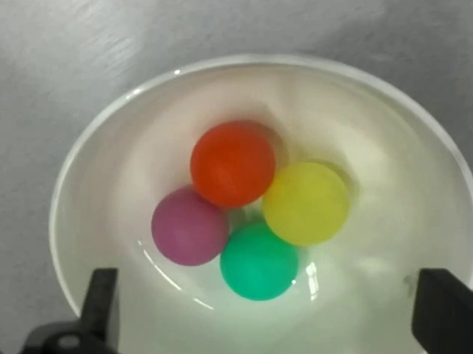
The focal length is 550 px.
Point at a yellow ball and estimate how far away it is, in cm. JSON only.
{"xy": [304, 205], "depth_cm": 25.5}
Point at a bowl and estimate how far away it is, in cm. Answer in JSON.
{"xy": [336, 343], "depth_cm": 27.9}
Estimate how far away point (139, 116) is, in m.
0.251
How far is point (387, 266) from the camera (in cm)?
26.9
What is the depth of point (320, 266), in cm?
29.9
